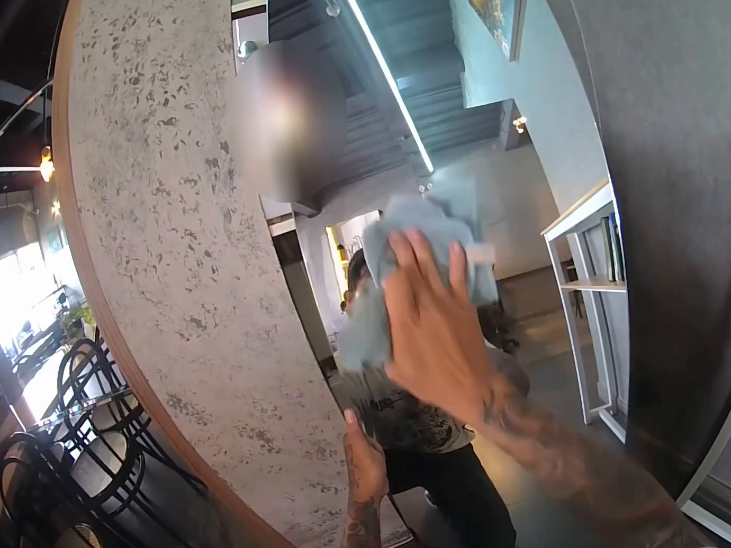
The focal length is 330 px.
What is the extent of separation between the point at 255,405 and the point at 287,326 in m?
0.163

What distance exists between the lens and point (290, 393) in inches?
21.21

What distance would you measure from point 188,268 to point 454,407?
41.1 centimetres

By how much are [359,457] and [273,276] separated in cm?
28.5

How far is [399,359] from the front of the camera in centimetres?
28.6

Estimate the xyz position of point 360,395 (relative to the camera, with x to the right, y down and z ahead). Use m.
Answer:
(-0.021, 0.300, 0.773)

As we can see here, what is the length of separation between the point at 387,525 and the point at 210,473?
373 millimetres

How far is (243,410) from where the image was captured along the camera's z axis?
51.9 cm

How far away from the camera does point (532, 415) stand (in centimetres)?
24.1

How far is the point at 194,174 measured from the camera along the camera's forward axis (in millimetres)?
415

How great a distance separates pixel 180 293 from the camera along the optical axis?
44.6 centimetres

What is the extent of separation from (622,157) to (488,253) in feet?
1.908

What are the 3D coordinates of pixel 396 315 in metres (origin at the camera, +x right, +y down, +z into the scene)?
(0.028, 0.037, 0.291)

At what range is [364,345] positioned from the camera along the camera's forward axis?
289 millimetres

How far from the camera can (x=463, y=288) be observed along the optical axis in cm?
31.6

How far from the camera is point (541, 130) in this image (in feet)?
4.384

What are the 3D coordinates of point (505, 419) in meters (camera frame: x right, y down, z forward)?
(0.119, 0.130, 0.248)
